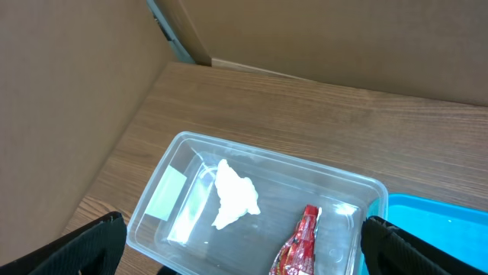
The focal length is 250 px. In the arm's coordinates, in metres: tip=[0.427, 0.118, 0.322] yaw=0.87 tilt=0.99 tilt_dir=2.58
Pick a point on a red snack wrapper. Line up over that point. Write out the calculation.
Red snack wrapper: pixel (293, 260)
Spot straight below the gripper: (287, 264)
Error right in the picture ≈ 0.009 m
Error up in the picture ≈ 0.005 m
Picture right, in the arm's axes = (cos(yaw), sin(yaw)) = (cos(0.87), sin(0.87)) = (0.645, 0.764)
Picture up, in the arm's axes = (-sin(yaw), cos(yaw)) = (-0.764, 0.645)
Move = error right × picture right + error up × picture up = 0.009 × (0.645, 0.764) + 0.005 × (-0.764, 0.645) = (0.002, 0.010) m
Target = tip + move = (0.427, 0.118) + (0.002, 0.010) = (0.429, 0.128) m
Distance to move = √(0.002² + 0.010²) = 0.010 m
Lined up before moving (within 0.02 m)? 0.010 < 0.02, so yes
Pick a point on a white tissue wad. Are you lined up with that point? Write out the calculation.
White tissue wad: pixel (236, 191)
Spot straight below the gripper: (287, 264)
Error right in the picture ≈ -0.071 m
Error up in the picture ≈ 0.104 m
Picture right, in the arm's axes = (cos(yaw), sin(yaw)) = (cos(0.87), sin(0.87)) = (0.645, 0.764)
Picture up, in the arm's axes = (-sin(yaw), cos(yaw)) = (-0.764, 0.645)
Move = error right × picture right + error up × picture up = -0.071 × (0.645, 0.764) + 0.104 × (-0.764, 0.645) = (-0.125, 0.013) m
Target = tip + move = (0.427, 0.118) + (-0.125, 0.013) = (0.302, 0.131) m
Distance to move = √((-0.125)² + 0.013²) = 0.126 m
Lined up (within 0.02 m)? 0.126 ≥ 0.02, so no
